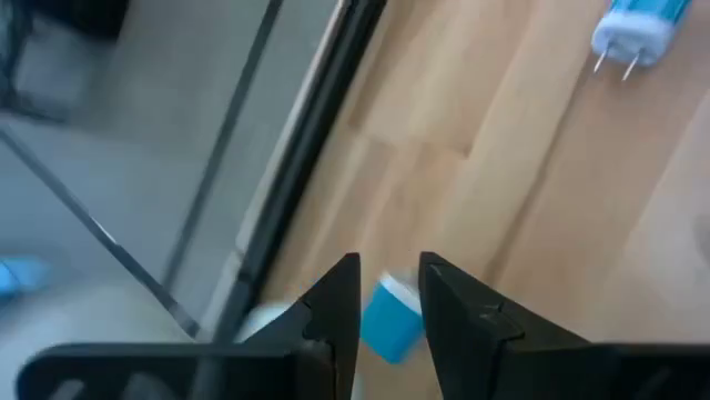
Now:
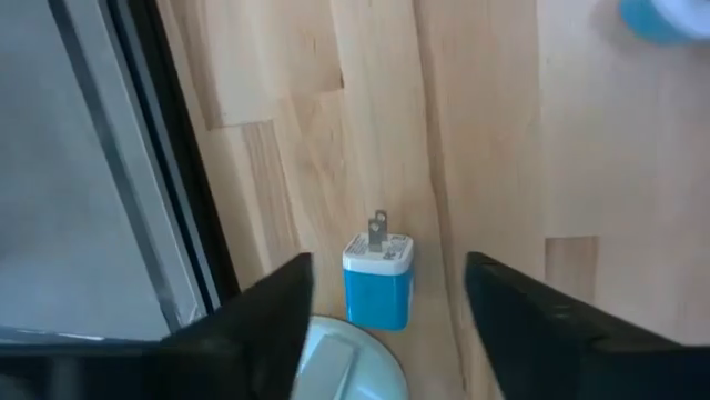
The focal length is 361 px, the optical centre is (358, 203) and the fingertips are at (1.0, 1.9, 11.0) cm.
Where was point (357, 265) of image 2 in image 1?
[393, 286]
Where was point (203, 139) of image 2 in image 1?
[340, 130]
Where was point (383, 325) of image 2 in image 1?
[379, 349]
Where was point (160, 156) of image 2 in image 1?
[304, 122]
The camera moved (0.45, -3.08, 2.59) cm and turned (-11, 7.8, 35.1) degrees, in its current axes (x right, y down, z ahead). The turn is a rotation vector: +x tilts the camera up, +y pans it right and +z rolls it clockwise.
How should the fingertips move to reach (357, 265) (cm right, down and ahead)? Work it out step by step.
Match in image 1: (393, 286)
Lens distortion: small
Corrected for the turn = (393, 286) rotated by (11, -7.8, -35.1) degrees = (366, 199)
Shift in y = 199 - 265 = -66 px
Pixels from centre = 199 - 203 = -4 px
Depth = (focal length * move down - pixels from centre * move ahead) / shift = (361 * (-3.08) - (-4) * 2.59) / (-66) = (-1111.88 - (-10.36)) / (-66) = -1101.52 / (-66) = 16.7 cm
Right of the camera = (x - centre x) * depth / focal length = (357 - 358) * 16.7 / 361 = 0.0 cm
Down from the camera = (y - centre y) * depth / focal length = (265 - 203) * 16.7 / 361 = 2.9 cm
Offset = (right, down, depth) - fingertips = (0.0, 2.9, 16.7) - (1.0, 1.9, 11.0) = (-1.0, 1.0, 5.7) cm
Would closing now pinch that exact spot? no
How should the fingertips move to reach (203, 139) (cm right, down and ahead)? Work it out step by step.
Match in image 1: (340, 130)
Lens distortion: small
Corrected for the turn = (340, 130) rotated by (11, -7.8, -35.1) degrees = (227, 97)
Shift in y = 97 - 139 = -42 px
Pixels from centre = 97 - 203 = -106 px
Depth = (focal length * move down - pixels from centre * move ahead) / shift = (361 * (-3.08) - (-106) * 2.59) / (-42) = (-1111.88 - (-274.54)) / (-42) = -837.34 / (-42) = 19.9 cm
Right of the camera = (x - centre x) * depth / focal length = (203 - 358) * 19.9 / 361 = -8.5 cm
Down from the camera = (y - centre y) * depth / focal length = (139 - 203) * 19.9 / 361 = -3.5 cm
Offset = (right, down, depth) - fingertips = (-8.5, -3.5, 19.9) - (1.0, 1.9, 11.0) = (-9.5, -5.4, 8.9) cm
Would closing now pinch that exact spot? no
